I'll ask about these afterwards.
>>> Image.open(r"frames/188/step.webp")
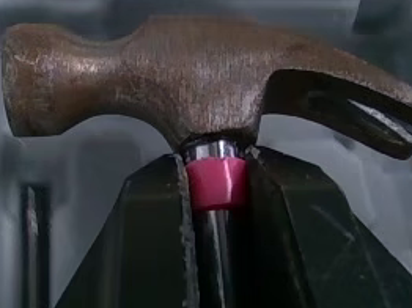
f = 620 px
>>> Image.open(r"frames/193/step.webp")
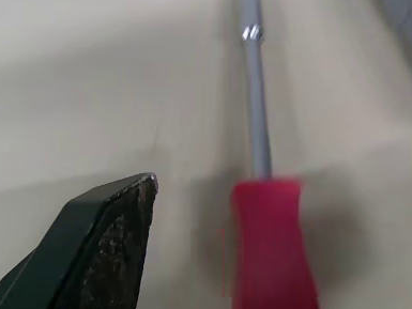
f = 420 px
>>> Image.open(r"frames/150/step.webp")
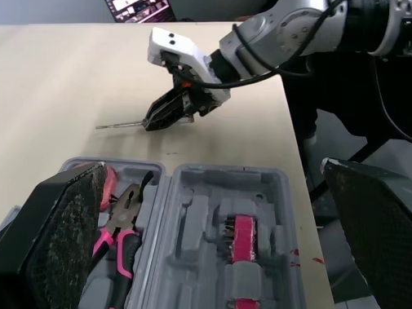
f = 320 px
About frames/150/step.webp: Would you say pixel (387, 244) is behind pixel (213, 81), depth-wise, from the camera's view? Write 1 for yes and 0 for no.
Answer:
0
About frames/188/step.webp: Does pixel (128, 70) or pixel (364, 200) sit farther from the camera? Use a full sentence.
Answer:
Comparing pixel (128, 70) with pixel (364, 200), the object at greater depth is pixel (364, 200).
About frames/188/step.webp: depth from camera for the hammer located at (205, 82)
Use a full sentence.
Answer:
Looking through the camera, the hammer located at (205, 82) is about 10.1 centimetres away.
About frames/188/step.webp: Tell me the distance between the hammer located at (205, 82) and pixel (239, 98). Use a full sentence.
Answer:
Measured point to point, the hammer located at (205, 82) and pixel (239, 98) are 0.6 centimetres apart.
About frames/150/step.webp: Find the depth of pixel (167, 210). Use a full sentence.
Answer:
Pixel (167, 210) is at a depth of 30.4 centimetres.
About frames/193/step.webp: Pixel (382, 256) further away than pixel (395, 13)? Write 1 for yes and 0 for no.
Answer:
0
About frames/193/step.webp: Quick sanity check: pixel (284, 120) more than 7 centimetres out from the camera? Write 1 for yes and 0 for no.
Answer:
1
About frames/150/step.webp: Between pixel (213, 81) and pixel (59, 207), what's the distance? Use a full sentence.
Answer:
In the real scene, pixel (213, 81) and pixel (59, 207) are separated by 29.6 centimetres, point to point.
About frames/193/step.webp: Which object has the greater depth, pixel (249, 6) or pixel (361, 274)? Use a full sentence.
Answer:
Measured from the camera, the farther of pixel (249, 6) and pixel (361, 274) is pixel (249, 6).
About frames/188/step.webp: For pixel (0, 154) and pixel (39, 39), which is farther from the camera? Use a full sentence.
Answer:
Between pixel (0, 154) and pixel (39, 39), the more distant from the lens is pixel (0, 154).
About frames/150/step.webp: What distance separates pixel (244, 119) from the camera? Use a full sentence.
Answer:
Along the camera's viewing axis, pixel (244, 119) is 43.7 centimetres out.
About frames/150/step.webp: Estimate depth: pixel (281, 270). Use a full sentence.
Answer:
Along the camera's viewing axis, pixel (281, 270) is 26.7 centimetres out.
